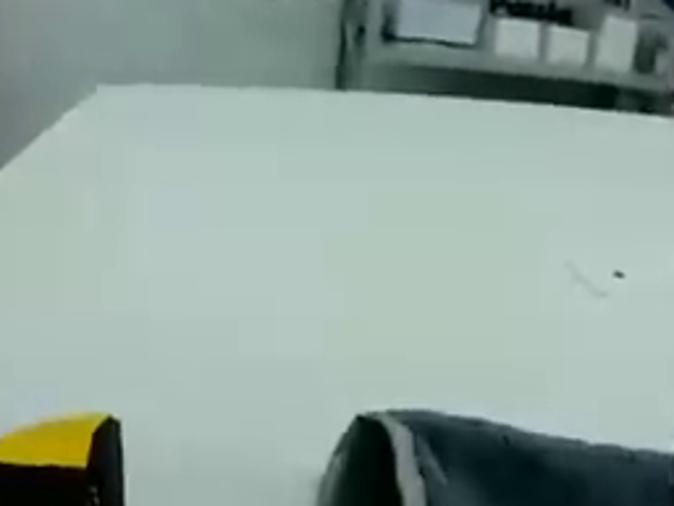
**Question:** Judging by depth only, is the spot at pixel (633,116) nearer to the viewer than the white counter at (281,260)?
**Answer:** no

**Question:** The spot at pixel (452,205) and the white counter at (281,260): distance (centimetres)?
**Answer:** 16.7 centimetres

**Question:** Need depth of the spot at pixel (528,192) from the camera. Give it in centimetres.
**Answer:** 48.9 centimetres

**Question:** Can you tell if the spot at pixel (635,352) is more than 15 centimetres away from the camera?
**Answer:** yes

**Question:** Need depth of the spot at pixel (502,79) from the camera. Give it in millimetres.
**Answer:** 2492 millimetres

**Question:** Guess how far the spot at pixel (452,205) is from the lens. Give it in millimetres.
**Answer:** 445 millimetres

